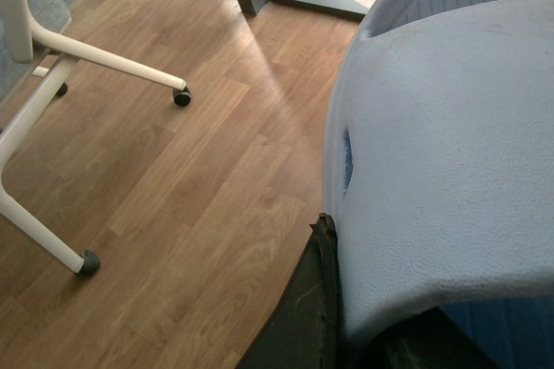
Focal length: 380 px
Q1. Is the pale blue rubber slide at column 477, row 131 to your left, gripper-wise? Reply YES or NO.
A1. NO.

